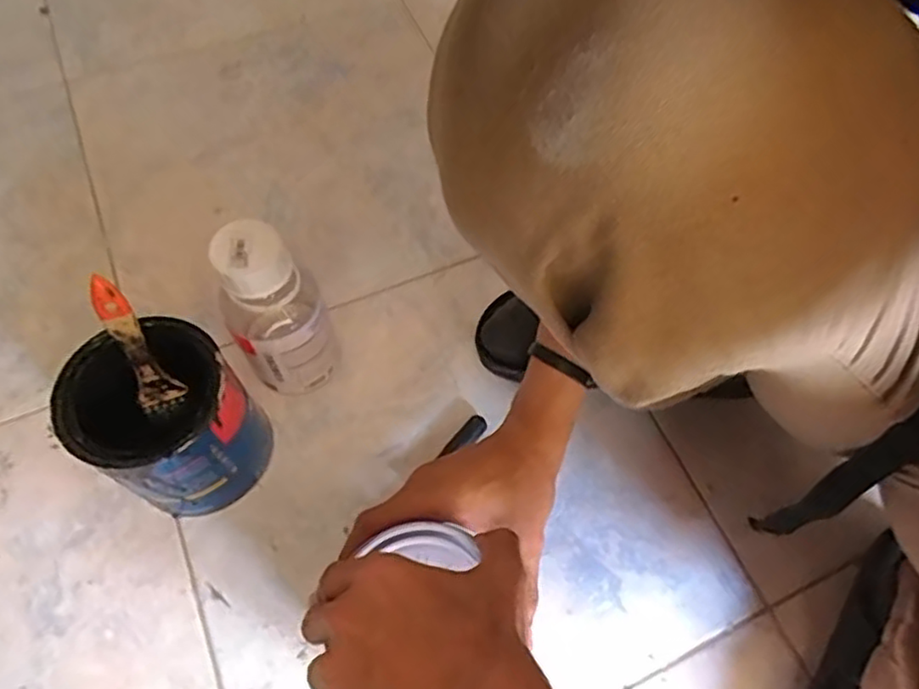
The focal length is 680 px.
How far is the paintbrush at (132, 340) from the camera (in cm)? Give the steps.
Opposite edges: (89, 278), (178, 407)
Real size parallel to the image plane ≈ 10.9 cm
Size in the image = √((178 - 89)² + (407 - 278)²) = 157 px
Distance = focal length × real size / size in the image = 680 × 10.9 / 157 = 47.2 cm
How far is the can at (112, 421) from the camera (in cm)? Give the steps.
Opposite edges: (74, 353), (265, 471)
Real size parallel to the image plane ≈ 16.9 cm
Size in the image = √((265 - 74)² + (471 - 353)²) = 225 px
Distance = focal length × real size / size in the image = 680 × 16.9 / 225 = 51.1 cm
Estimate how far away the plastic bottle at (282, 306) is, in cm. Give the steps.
Opposite edges: (237, 219), (305, 393)
Real size parallel to the image plane ≈ 14.6 cm
Size in the image = √((305 - 237)² + (393 - 219)²) = 187 px
Distance = focal length × real size / size in the image = 680 × 14.6 / 187 = 53.1 cm
